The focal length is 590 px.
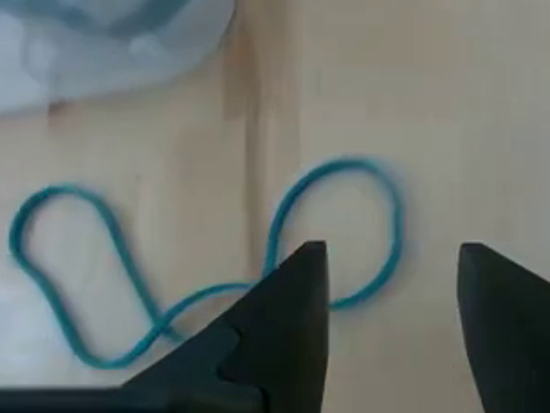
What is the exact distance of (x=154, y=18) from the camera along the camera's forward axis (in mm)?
172

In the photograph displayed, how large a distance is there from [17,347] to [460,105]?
0.145 meters

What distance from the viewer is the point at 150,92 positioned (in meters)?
0.185

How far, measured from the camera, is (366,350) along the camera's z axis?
0.469ft

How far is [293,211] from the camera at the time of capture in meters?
0.158

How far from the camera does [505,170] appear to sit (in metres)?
0.138

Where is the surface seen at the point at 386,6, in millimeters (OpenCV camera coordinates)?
(32, -57, 160)

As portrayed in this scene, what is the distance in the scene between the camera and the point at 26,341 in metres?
0.183

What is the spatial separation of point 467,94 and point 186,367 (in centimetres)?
11.0

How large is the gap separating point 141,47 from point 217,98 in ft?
0.104

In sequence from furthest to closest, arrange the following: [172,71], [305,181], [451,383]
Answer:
[172,71] > [305,181] > [451,383]

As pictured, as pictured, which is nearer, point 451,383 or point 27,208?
point 451,383

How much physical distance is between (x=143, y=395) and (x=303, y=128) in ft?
0.426

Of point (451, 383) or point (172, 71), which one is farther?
point (172, 71)

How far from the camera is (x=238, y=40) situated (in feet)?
0.580

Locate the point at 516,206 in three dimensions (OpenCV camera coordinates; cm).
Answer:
(5.8, 0.0, 13.5)

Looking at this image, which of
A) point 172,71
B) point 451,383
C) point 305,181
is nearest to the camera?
point 451,383

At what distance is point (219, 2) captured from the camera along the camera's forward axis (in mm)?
180

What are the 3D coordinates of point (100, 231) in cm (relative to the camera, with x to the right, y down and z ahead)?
(-5.1, 0.7, 18.1)

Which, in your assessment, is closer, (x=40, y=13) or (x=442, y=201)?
(x=442, y=201)

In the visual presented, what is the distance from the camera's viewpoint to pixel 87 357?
0.566ft
